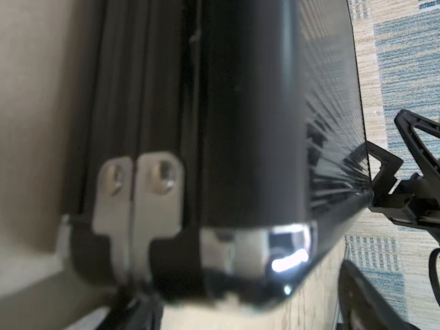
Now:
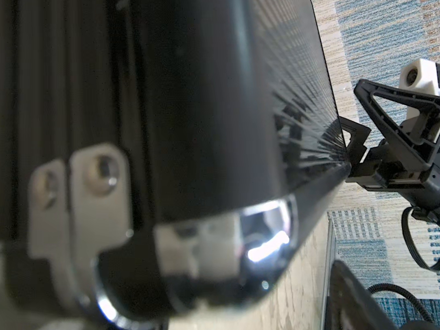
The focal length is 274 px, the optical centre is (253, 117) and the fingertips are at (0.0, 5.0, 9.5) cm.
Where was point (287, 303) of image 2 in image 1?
[299, 322]
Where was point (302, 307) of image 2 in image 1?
[312, 329]
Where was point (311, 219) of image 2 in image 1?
[330, 242]
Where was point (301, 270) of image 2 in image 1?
[315, 292]
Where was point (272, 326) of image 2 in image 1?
out of view
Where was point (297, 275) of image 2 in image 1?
[310, 296]
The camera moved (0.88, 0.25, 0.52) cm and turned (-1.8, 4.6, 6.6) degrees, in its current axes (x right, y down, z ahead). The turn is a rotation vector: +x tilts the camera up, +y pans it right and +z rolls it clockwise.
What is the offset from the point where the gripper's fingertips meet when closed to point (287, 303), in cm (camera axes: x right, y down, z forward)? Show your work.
Same point in image 1: (299, 322)
Lens distortion: small, but non-square pixels can throw off triangulation
Depth by eye ≈ 23.8 cm
Right of the camera ≈ 3.0 cm
Down from the camera ≈ 15.2 cm
Offset = (right, down, depth) − fingertips = (3.0, 15.2, 23.8) − (0.0, 5.0, 9.5) = (3.0, 10.2, 14.3) cm
Between the fingers? no
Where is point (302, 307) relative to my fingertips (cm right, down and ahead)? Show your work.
Same point in image 1: (312, 329)
Lens distortion: small
With the camera's turn undone = (312, 329) rotated by (1.8, -4.6, -6.6) degrees = (311, 306)
Disparity in x = 311 − 302 = 9 px, too small to triangulate
Depth by eye ≈ 27.8 cm
Right of the camera ≈ 5.1 cm
Down from the camera ≈ 18.1 cm
Offset = (right, down, depth) − fingertips = (5.1, 18.1, 27.8) − (0.0, 5.0, 9.5) = (5.1, 13.1, 18.3) cm
Between the fingers? no
